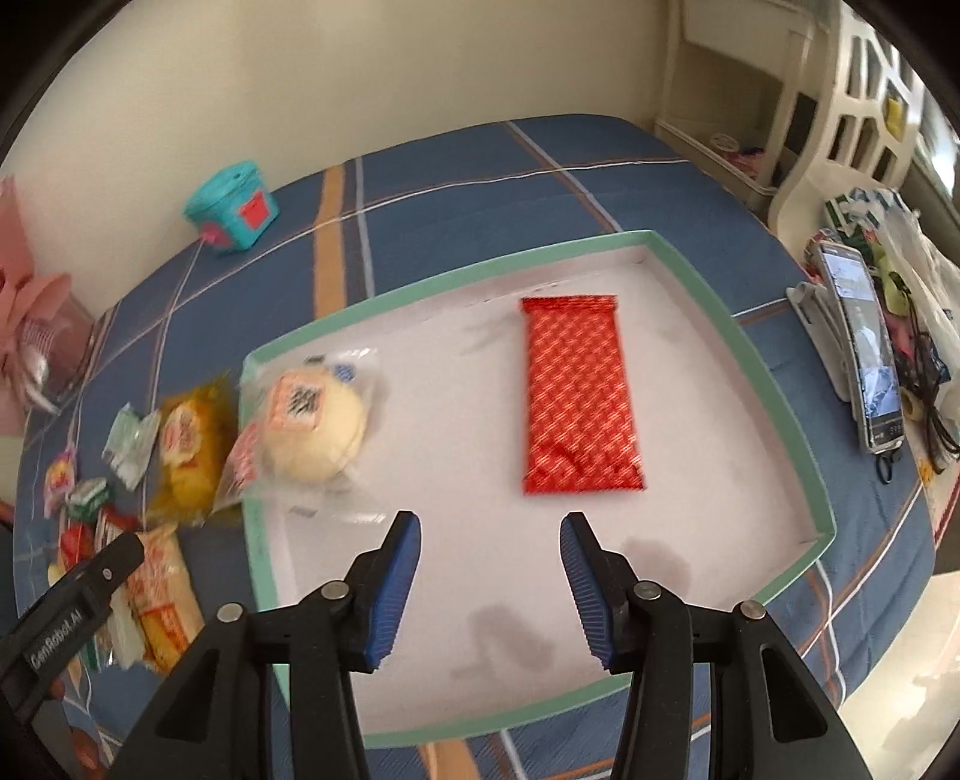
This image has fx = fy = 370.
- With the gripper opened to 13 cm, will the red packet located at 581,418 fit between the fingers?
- Yes
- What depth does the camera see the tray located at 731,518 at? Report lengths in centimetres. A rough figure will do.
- Estimated at 16 cm.
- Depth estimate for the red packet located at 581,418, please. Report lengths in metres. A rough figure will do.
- Maybe 0.18 m.
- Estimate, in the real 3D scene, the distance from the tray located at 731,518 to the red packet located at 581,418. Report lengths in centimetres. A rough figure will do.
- ~10 cm
